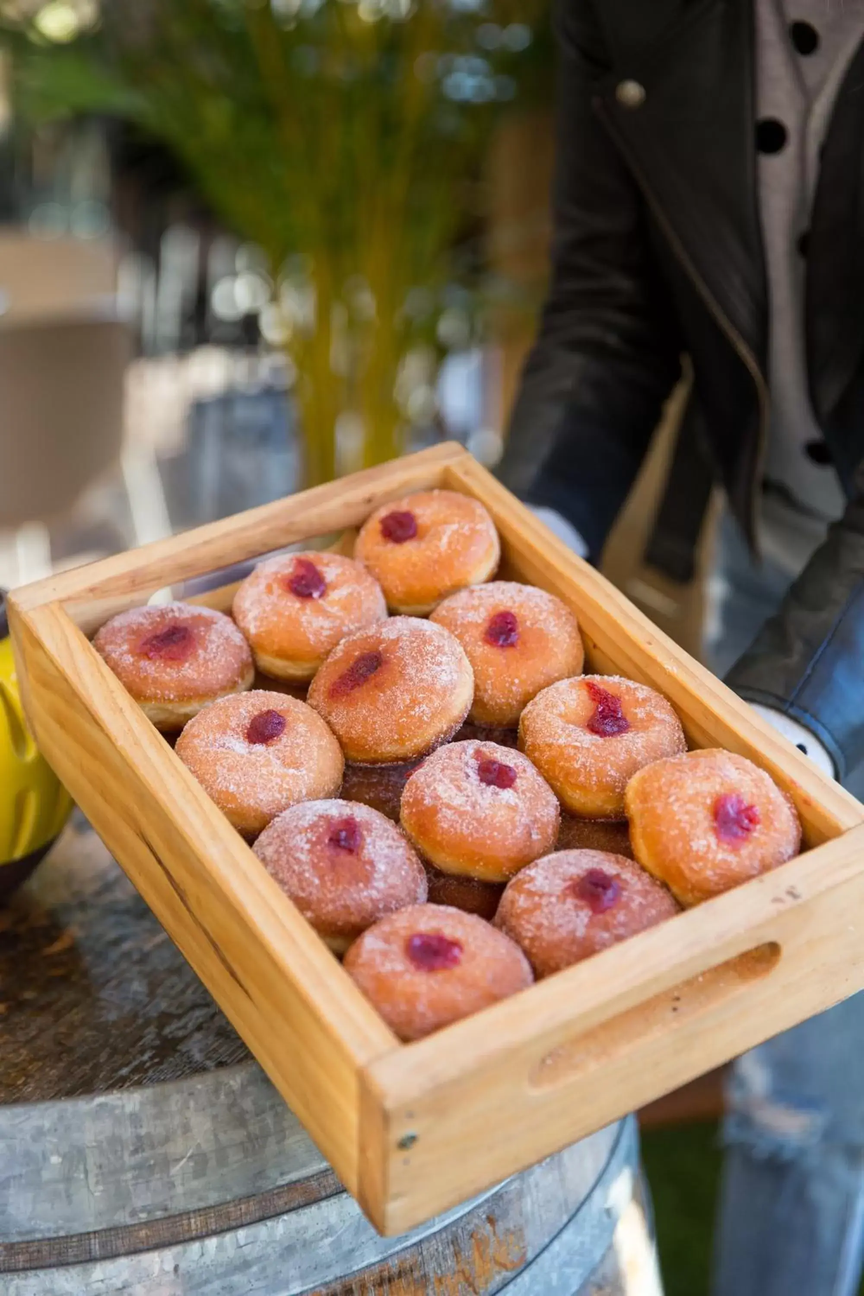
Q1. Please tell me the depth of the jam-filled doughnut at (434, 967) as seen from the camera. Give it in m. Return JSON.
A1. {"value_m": 0.868}

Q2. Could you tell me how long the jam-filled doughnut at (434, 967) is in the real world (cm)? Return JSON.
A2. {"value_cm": 7.9}

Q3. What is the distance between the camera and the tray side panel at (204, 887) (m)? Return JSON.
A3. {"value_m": 0.921}

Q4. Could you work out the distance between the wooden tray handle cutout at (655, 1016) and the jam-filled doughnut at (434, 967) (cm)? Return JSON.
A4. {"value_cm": 10.8}

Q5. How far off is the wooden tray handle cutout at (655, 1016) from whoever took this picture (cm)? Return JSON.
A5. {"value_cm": 89.5}

